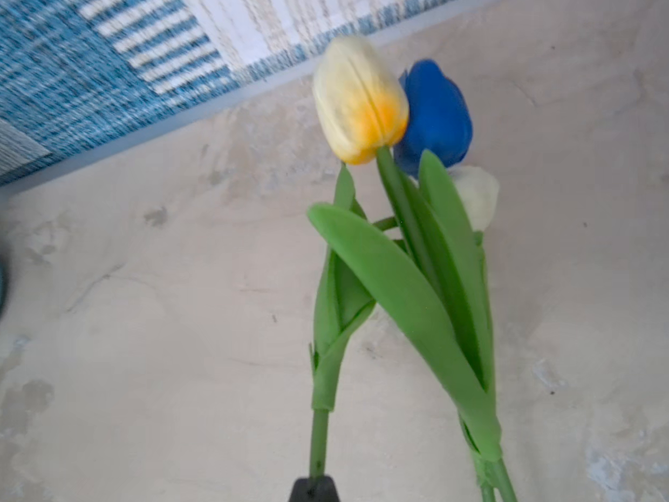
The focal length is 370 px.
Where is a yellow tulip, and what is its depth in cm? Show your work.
Position in the image: (359, 94)
Opposite edges: (319, 119), (393, 75)
Span in pixels = √((393 - 319)² + (119 - 75)²) = 86 px
Actual span ≈ 3.2 cm
Depth = focal length × actual span / span in pixels = 370 × 3.2 / 86 = 13.8 cm
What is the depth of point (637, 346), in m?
0.166
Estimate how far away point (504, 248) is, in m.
0.193
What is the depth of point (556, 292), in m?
0.181
